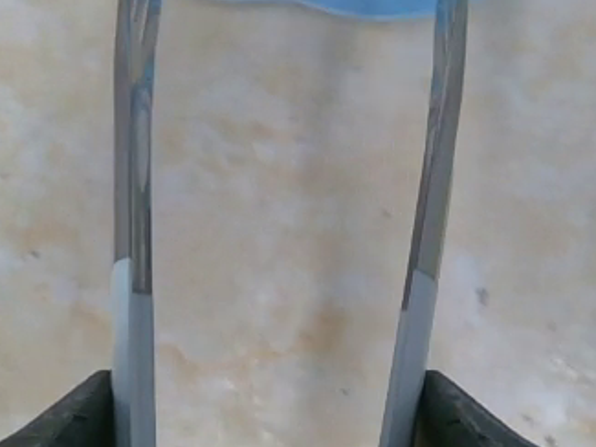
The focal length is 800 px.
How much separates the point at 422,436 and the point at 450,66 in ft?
0.596

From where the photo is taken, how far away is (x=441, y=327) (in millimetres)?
280

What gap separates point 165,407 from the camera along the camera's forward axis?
0.288m

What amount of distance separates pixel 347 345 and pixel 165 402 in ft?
0.230

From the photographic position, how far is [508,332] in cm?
27.7

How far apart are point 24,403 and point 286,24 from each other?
0.172m

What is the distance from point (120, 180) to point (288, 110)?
68 mm

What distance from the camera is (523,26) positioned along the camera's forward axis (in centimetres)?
28.5

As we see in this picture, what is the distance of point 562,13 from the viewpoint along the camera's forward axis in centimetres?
28.4

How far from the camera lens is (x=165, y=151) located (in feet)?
0.970

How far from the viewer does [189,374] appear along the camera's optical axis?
0.945 ft

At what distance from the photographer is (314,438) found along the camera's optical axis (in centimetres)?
28.1

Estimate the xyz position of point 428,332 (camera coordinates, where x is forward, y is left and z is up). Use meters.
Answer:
(0.278, -0.046, -0.039)

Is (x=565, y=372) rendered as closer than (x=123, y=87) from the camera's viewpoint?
Yes

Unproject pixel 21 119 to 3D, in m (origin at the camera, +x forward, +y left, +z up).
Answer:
(0.303, 0.105, 0.039)

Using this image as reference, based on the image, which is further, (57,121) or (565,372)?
(57,121)

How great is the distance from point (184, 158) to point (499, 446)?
0.689 feet

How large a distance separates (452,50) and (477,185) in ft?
0.161

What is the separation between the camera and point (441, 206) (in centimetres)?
28.3

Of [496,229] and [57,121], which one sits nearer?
[496,229]

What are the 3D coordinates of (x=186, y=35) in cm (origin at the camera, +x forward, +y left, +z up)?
(29.8, 4.1, 6.9)
